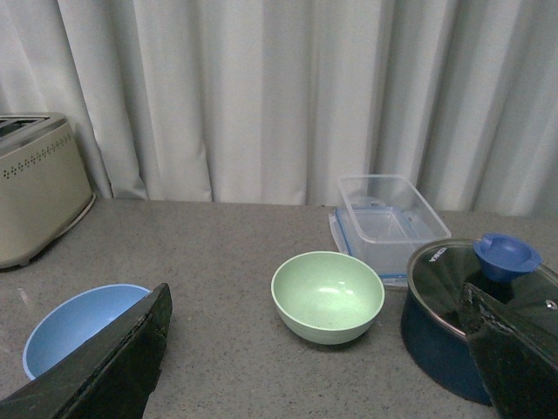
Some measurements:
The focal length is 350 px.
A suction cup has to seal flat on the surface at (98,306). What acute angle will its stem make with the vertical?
66°.
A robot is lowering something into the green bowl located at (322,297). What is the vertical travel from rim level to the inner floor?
5.3 centimeters.
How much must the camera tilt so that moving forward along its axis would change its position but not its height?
29°.
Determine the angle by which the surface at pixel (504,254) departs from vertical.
76°.
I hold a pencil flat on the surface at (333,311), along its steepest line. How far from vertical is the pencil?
84°.
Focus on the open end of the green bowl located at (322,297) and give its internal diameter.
12.6 centimeters.
